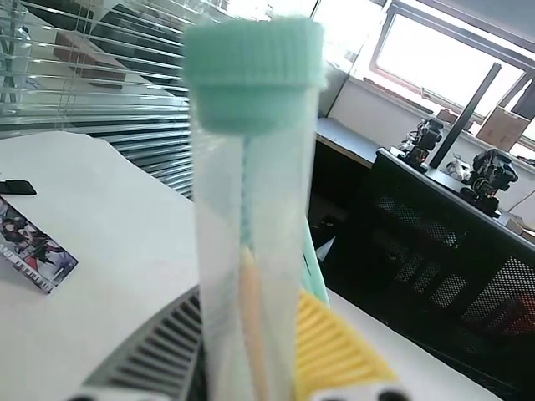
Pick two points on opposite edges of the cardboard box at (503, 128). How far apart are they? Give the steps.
Real size ≈ 17.0 cm
Edges: (486, 119), (518, 137)
Size in pixels = √((518 − 486)² + (137 − 119)²) = 37 px
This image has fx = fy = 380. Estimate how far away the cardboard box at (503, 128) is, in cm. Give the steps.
Depth = focal length × real size / size in pixels = 380 × 17.0 / 37 = 174.6 cm
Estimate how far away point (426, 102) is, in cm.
200.2
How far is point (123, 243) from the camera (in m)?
0.454
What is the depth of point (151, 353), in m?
0.125
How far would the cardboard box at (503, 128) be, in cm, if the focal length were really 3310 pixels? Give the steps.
Depth = focal length × real size / size in pixels = 3310 × 17.0 / 37 = 1520.8 cm
